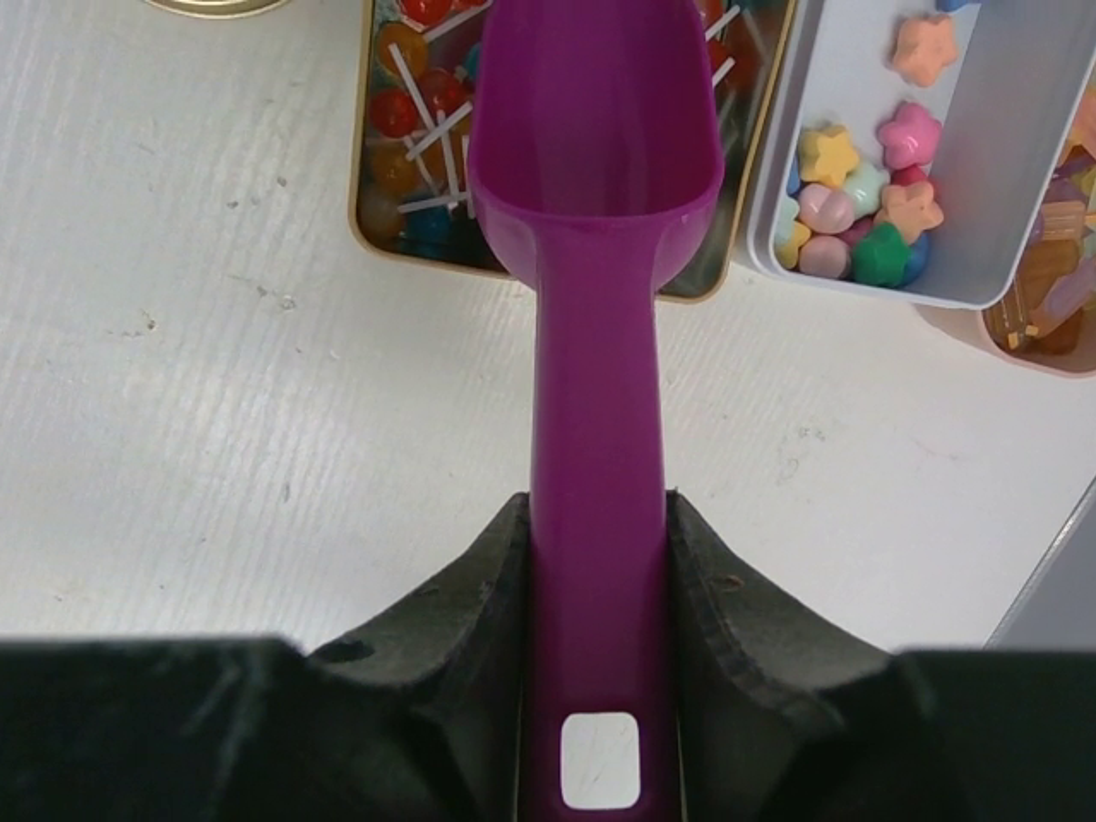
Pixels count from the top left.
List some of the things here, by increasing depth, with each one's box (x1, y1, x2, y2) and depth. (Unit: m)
red lollipop: [368, 89, 418, 139]; 0.212 m
red lollipop: [416, 68, 468, 115]; 0.215 m
yellow star bead: [800, 125, 860, 188]; 0.265 m
green bead: [851, 223, 911, 288]; 0.267 m
pink bead: [798, 183, 855, 235]; 0.267 m
pink bead: [798, 236, 851, 279]; 0.273 m
pink bead: [877, 103, 942, 170]; 0.274 m

